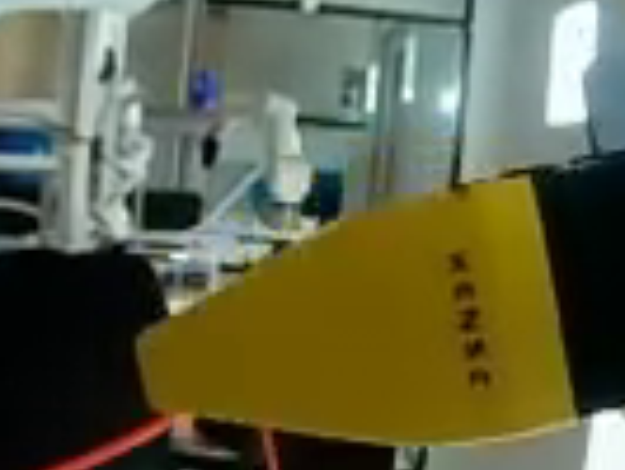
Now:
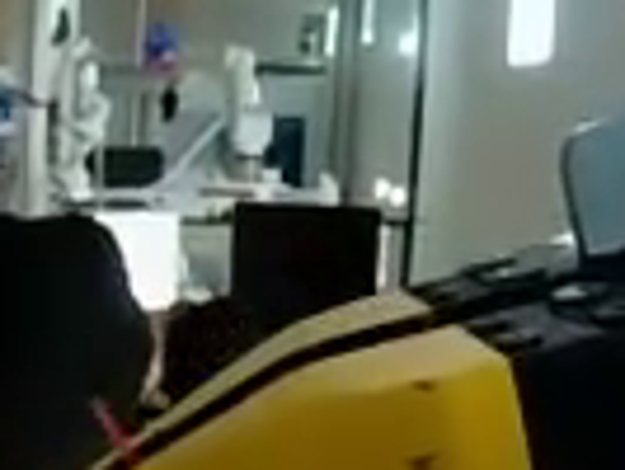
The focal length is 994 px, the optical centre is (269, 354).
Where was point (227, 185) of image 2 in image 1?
[264, 233]
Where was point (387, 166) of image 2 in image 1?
hidden
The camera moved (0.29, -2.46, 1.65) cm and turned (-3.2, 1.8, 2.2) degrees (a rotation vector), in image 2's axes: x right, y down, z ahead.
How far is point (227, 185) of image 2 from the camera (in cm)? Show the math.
In image 1: (264, 233)
Lens distortion: small
Corrected for the turn = (264, 233) rotated by (3.2, -1.8, -2.2) degrees = (227, 177)
Disparity in y = 177 − 185 = -8 px, too small to triangulate
Estimated depth ≈ 314.5 cm
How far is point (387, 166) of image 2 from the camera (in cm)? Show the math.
In image 1: hidden, so can't triangulate
Estimated depth ≈ 579.0 cm
